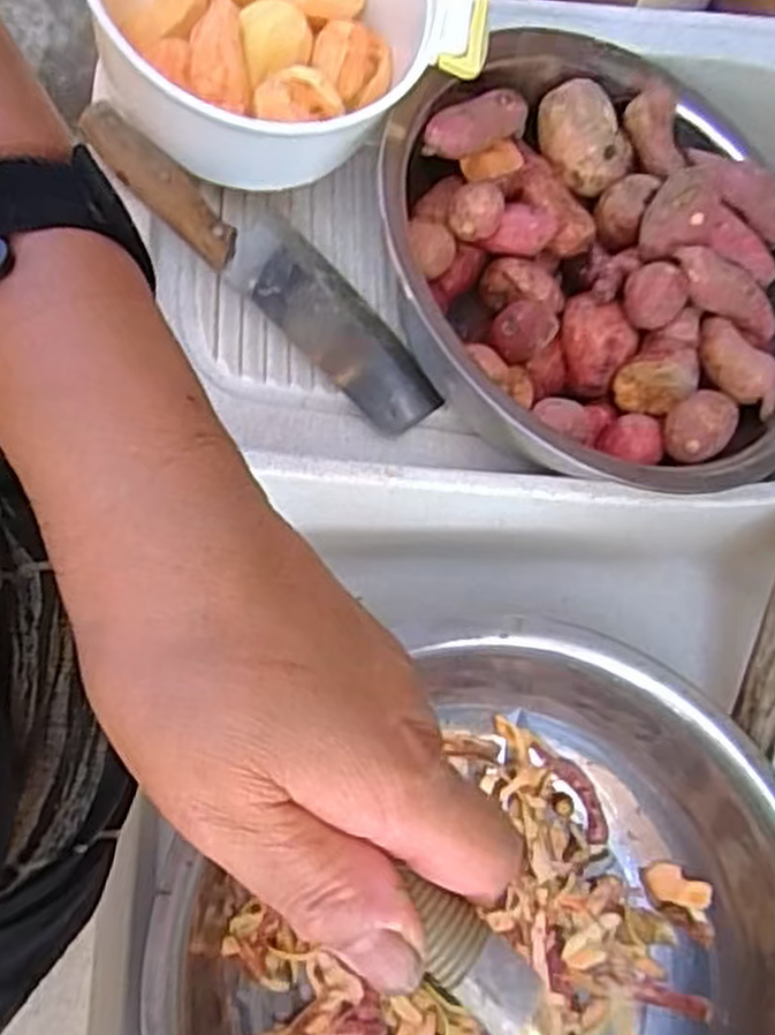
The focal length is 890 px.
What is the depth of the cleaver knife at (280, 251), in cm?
59.0
